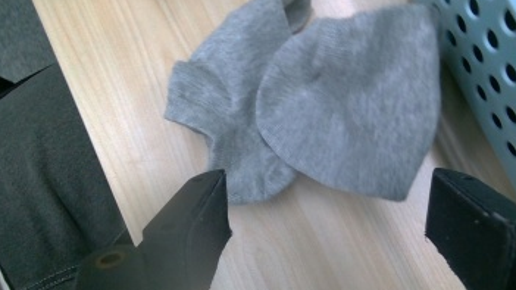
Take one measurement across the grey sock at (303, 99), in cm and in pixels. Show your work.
Real size: about 13.3 cm
Opposite edges: (168, 99), (440, 99)
Apparent size = 440 - 168 = 272 px
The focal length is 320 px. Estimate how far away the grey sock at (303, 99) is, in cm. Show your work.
Distance = focal length * real size / apparent size = 320 * 13.3 / 272 = 15.6 cm
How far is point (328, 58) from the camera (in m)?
0.16
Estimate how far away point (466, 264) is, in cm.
8.0
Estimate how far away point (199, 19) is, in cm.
20.0
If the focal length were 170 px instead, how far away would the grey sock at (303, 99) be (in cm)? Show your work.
Distance = focal length * real size / apparent size = 170 * 13.3 / 272 = 8.3 cm
